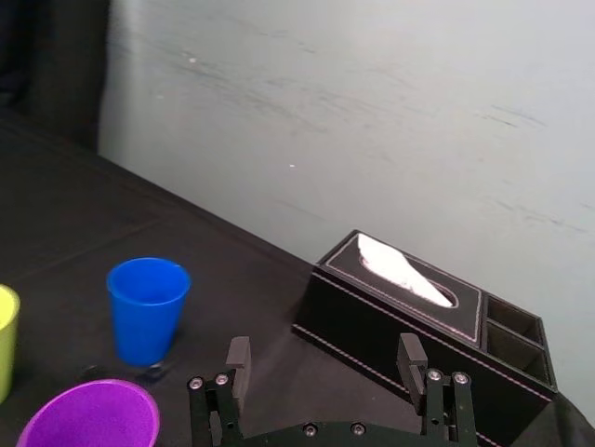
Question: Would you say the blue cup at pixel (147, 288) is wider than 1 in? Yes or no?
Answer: Yes.

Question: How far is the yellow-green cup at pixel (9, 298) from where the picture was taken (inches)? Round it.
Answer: 10

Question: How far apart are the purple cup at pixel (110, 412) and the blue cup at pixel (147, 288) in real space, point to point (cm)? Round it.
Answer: 13

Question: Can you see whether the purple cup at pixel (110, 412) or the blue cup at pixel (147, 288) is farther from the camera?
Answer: blue cup

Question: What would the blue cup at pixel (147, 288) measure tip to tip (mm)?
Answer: 94

